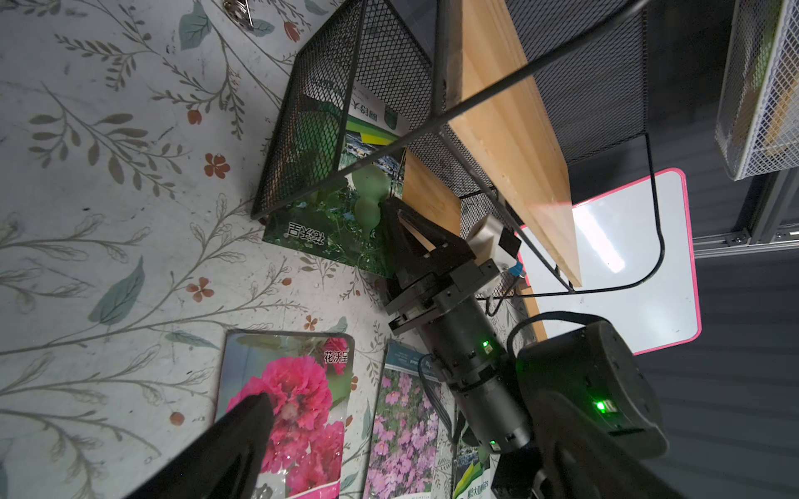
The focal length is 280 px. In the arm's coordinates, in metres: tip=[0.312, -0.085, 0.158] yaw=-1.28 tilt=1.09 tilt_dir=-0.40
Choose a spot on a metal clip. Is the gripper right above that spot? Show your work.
Metal clip: pixel (242, 18)
Spot straight below the gripper: (228, 374)
Gap right in the picture ≈ -0.032 m (measured in the arm's xy plane; from this camera angle, the point appears right of the landing spot)
Gap up in the picture ≈ 0.250 m
Picture right, in the arm's axes = (cos(yaw), sin(yaw)) = (cos(-1.28), sin(-1.28)) = (0.287, -0.958)
Picture up, in the arm's axes = (-sin(yaw), cos(yaw)) = (0.958, 0.287)
Move = gap right × picture right + gap up × picture up = -0.032 × (0.287, -0.958) + 0.250 × (0.958, 0.287) = (0.230, 0.102) m
New position = tip + move = (0.312, -0.085) + (0.230, 0.102) = (0.542, 0.017) m
Distance to move = √(0.230² + 0.102²) = 0.252 m
Lined up (within 0.02 m)? 0.252 ≥ 0.02, so no
